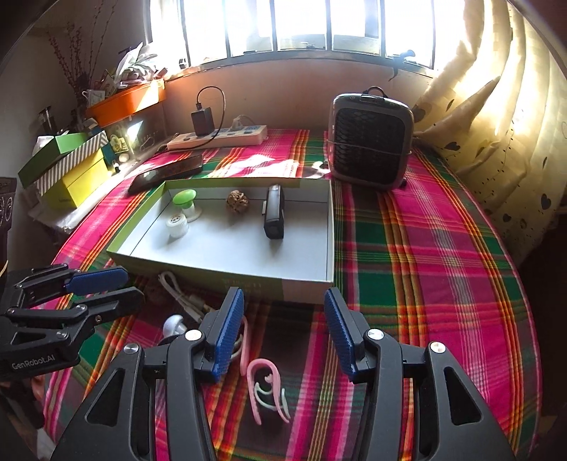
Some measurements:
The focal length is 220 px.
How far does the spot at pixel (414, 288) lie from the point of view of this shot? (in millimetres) 179 mm
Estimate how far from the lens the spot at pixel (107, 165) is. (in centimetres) 50.6 cm
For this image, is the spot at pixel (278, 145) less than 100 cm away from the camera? yes
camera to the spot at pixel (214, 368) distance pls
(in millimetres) 66 mm
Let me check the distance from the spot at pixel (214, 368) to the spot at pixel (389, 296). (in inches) 6.5 in
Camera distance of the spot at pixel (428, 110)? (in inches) 14.0 in
